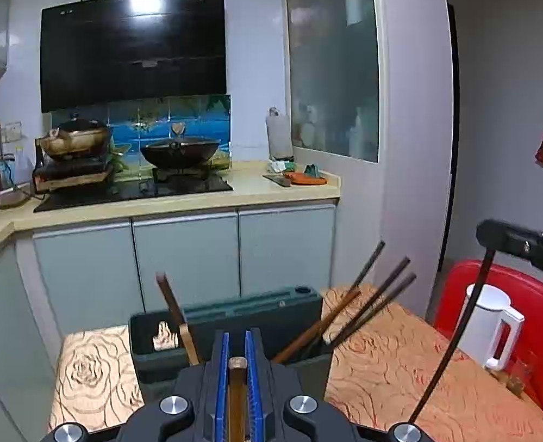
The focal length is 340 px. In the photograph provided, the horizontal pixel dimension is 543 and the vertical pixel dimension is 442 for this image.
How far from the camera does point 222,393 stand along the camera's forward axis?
81mm

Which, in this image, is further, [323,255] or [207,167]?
[207,167]

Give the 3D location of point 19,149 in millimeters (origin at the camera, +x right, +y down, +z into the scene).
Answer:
(-1177, -381, 1248)

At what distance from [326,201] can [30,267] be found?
1.113 m

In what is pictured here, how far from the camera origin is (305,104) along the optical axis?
4.897ft

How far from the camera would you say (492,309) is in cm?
67.4

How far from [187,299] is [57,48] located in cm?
123.8

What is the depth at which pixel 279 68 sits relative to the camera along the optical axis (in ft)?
5.252

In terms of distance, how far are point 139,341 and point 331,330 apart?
0.360 m

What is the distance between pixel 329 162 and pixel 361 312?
3.417ft

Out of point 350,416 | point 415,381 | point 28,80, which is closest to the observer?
point 350,416

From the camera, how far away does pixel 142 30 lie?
1.230 metres

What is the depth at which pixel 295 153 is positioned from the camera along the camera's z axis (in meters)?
1.629

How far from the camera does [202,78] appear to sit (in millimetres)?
1393

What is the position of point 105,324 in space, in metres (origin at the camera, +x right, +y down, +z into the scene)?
(-0.616, 0.380, 1.099)

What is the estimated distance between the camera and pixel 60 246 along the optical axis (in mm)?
970

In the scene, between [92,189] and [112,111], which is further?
[112,111]

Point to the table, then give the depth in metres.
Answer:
(450, 387), 0.414 metres
